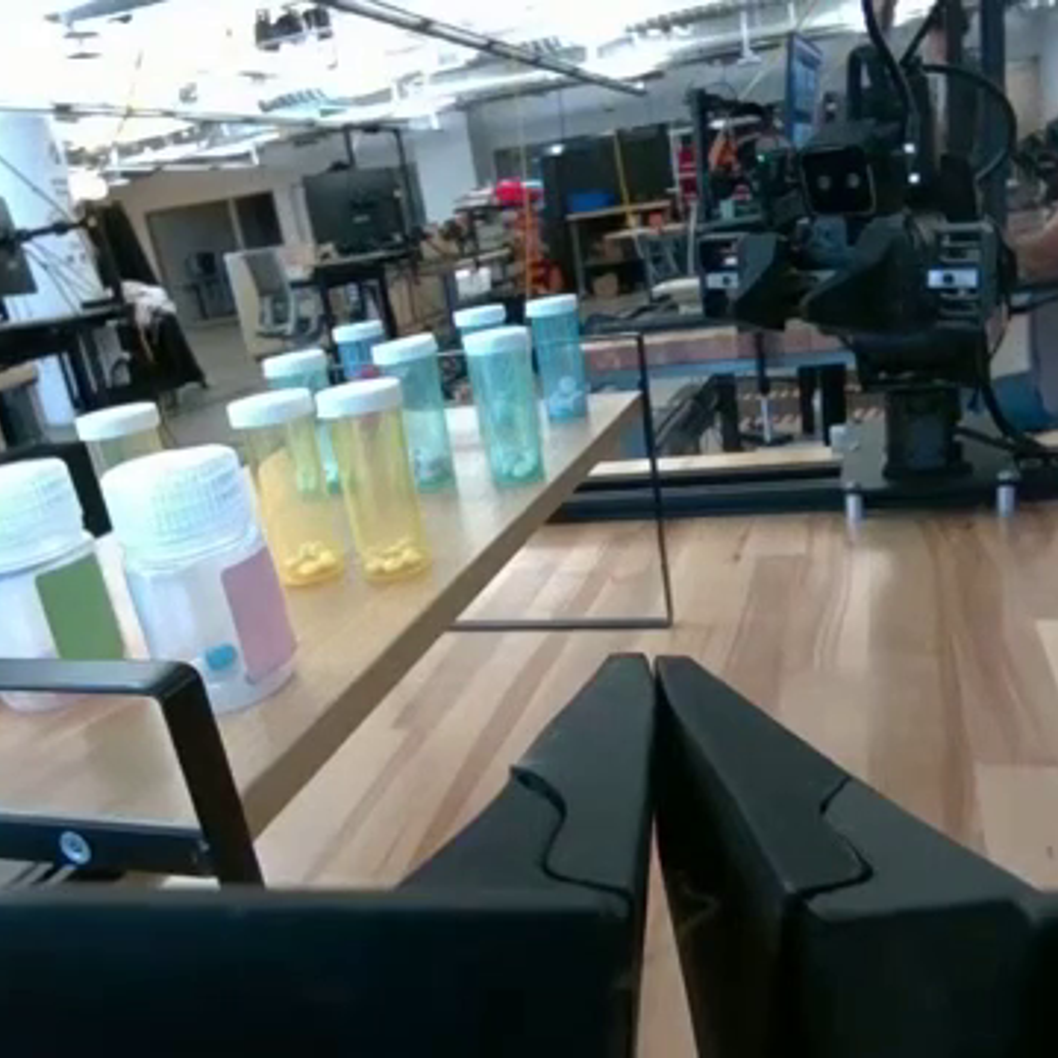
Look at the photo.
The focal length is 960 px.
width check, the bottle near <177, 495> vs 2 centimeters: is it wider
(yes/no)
yes
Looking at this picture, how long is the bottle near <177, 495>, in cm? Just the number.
6.4
